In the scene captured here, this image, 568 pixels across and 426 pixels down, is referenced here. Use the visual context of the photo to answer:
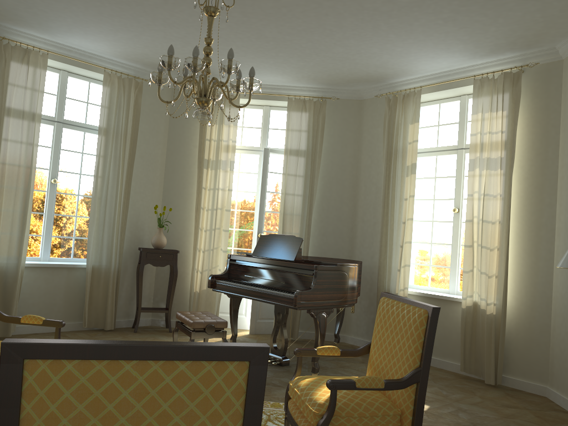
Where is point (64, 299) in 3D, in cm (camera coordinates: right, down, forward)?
(-281, 111, 629)

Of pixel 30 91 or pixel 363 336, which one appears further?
pixel 363 336

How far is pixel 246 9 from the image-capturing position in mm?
4817

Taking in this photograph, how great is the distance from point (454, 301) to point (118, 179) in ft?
14.9

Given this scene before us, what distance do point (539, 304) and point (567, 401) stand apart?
96 cm

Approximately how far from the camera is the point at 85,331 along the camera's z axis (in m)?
6.38

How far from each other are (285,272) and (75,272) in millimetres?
2988

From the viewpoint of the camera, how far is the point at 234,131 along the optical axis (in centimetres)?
703

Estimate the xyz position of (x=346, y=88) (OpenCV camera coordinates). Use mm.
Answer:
(899, -1778, 7024)

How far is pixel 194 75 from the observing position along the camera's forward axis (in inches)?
116

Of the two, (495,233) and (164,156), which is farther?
(164,156)

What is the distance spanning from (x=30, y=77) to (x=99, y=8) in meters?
1.45

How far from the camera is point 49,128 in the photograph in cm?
645

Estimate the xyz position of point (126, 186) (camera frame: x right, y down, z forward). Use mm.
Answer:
(-2147, -366, 6693)

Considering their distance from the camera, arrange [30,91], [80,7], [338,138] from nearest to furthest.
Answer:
[80,7], [30,91], [338,138]

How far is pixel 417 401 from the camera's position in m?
2.57

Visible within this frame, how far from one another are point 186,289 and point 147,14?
3.76m

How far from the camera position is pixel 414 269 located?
21.7 feet

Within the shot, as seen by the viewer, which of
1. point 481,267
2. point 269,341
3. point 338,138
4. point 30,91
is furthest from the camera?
point 338,138

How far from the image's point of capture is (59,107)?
6.49 meters

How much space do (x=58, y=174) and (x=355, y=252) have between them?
4.17 m

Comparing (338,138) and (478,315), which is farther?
(338,138)

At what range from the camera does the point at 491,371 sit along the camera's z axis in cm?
520
